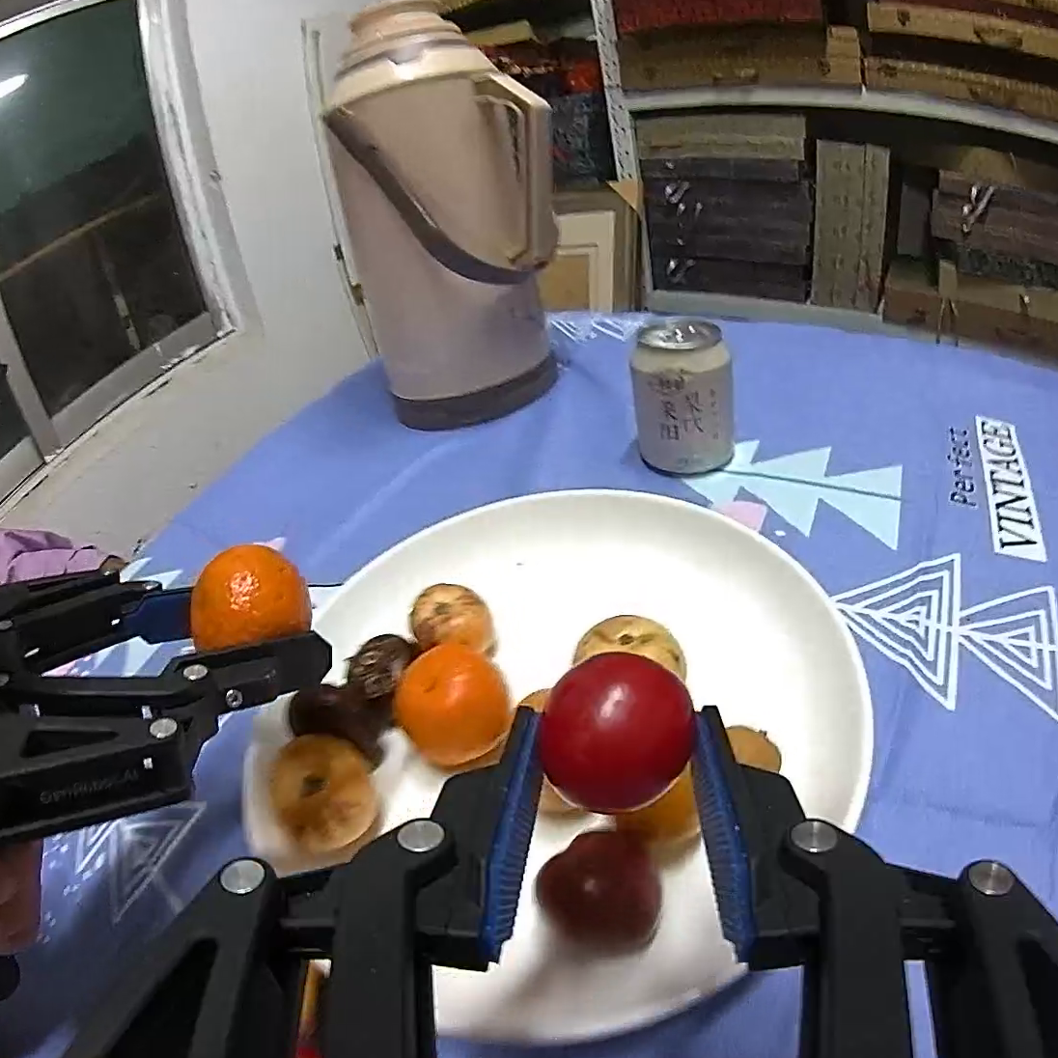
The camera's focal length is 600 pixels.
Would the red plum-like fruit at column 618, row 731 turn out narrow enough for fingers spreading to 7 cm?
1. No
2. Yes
2. Yes

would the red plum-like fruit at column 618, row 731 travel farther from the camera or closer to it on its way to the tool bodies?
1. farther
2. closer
2. closer

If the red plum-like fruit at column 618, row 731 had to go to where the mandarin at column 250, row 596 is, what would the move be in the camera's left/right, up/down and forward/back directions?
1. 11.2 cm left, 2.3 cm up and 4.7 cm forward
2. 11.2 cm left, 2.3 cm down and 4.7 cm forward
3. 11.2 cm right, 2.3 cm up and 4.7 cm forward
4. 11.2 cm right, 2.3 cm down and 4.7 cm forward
1. 11.2 cm left, 2.3 cm up and 4.7 cm forward

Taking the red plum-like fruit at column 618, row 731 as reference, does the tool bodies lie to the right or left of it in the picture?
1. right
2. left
2. left

